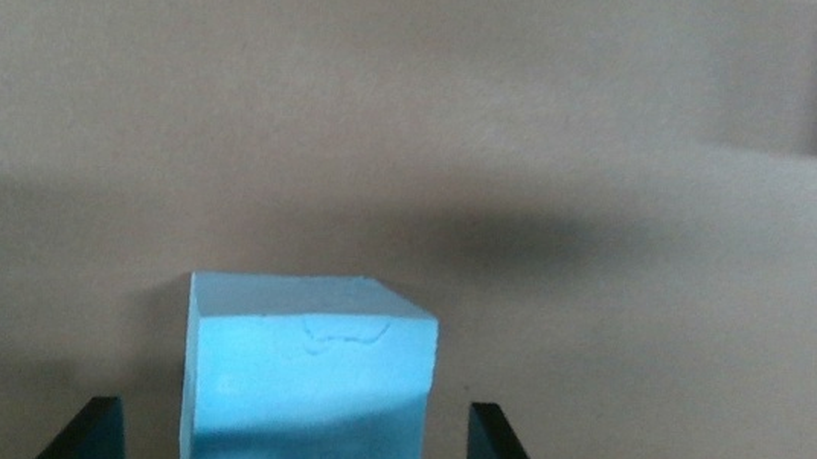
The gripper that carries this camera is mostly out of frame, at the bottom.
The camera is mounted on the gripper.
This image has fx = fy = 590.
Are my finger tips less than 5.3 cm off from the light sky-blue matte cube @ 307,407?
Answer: yes
